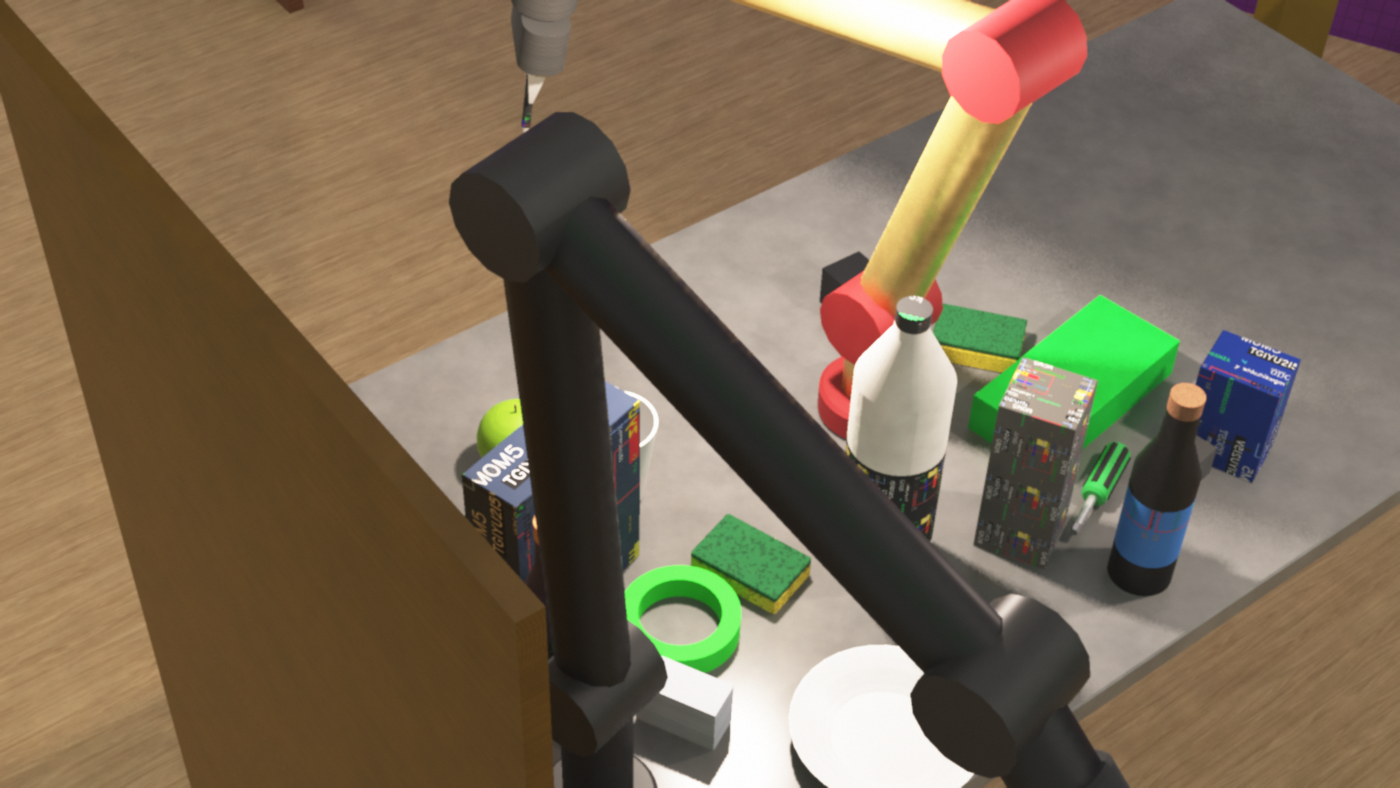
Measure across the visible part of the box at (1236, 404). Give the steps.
True size ~ 13.0 cm
Endpoints: (1213, 466), (1260, 344)
Size in pixels = sqrt((1260 - 1213)**2 + (466 - 344)**2) = 131 px
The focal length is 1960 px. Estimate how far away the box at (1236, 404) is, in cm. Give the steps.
Depth = focal length * true size / size in pixels = 1960 * 13.0 / 131 = 194.5 cm
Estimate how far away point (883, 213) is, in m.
2.20
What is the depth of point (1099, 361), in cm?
196.8
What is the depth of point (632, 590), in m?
1.77
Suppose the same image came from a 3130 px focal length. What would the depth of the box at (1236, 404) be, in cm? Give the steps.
Depth = focal length * true size / size in pixels = 3130 * 13.0 / 131 = 310.6 cm
